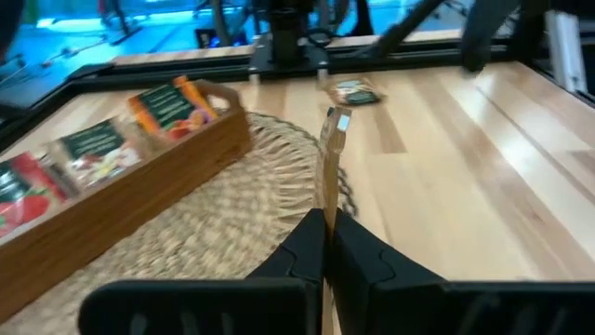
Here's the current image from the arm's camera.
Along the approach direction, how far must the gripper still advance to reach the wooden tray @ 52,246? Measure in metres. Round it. 0.08 metres
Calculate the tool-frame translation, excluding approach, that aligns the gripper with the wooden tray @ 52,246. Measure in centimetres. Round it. Left: 18 centimetres, then down: 6 centimetres
